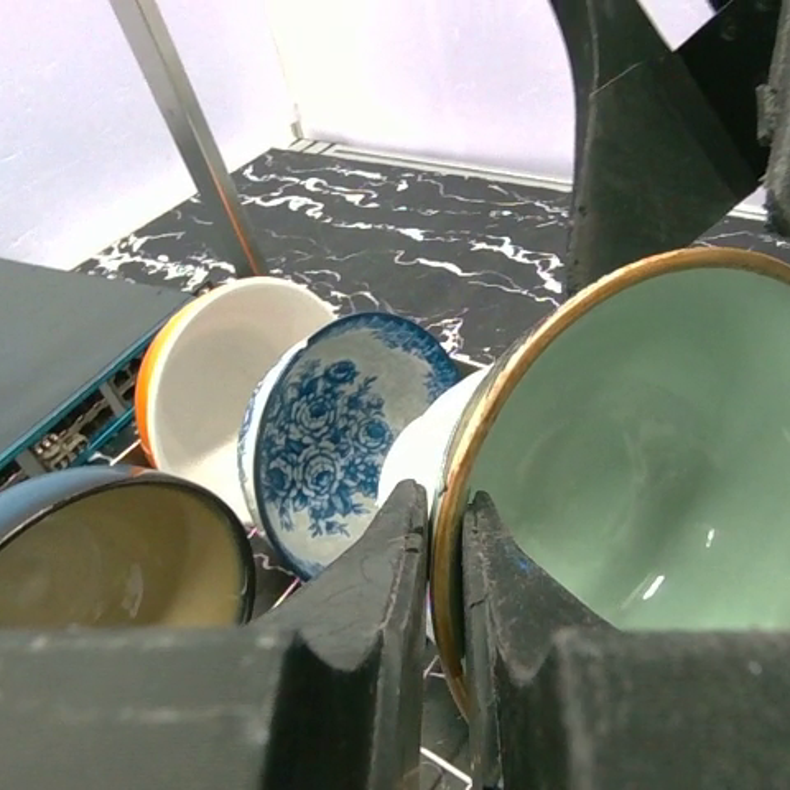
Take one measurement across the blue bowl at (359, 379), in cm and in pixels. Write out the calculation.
True size ≈ 11.7 cm
Edge pixels: (265, 534), (398, 317)
Apparent size = sqrt((398 - 265)^2 + (534 - 317)^2) = 255 px
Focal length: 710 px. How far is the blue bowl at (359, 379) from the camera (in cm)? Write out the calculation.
Distance = focal length * true size / apparent size = 710 * 11.7 / 255 = 32.6 cm
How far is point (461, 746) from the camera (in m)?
0.298
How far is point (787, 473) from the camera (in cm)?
18.3
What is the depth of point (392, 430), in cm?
35.8
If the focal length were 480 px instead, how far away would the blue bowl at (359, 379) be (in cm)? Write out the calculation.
Distance = focal length * true size / apparent size = 480 * 11.7 / 255 = 22.0 cm
